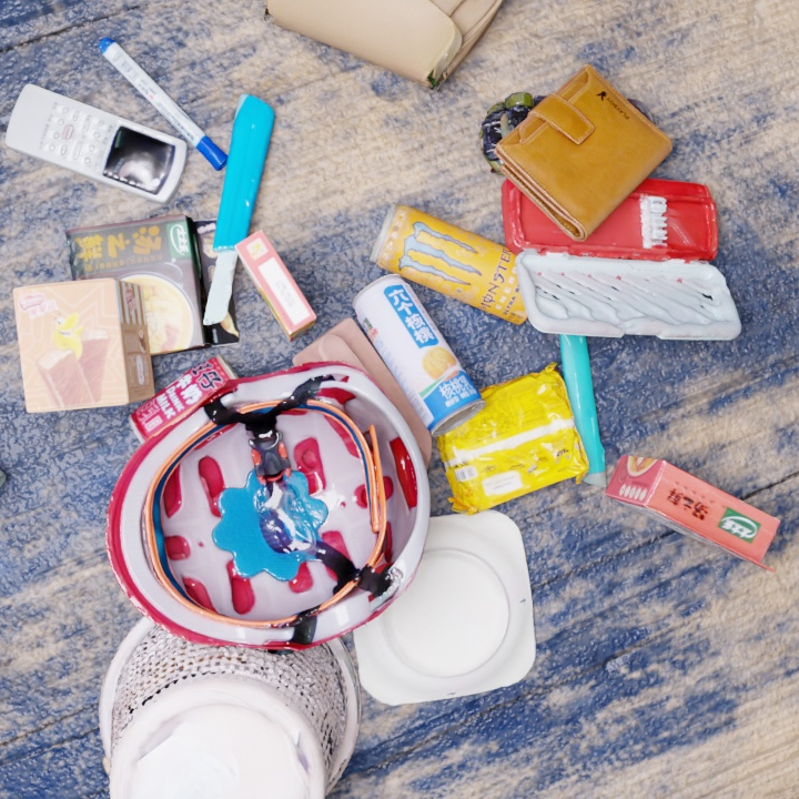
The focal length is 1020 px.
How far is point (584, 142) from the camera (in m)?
0.830
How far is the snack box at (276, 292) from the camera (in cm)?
81.7
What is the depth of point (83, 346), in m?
0.755
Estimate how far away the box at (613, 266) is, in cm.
86.5
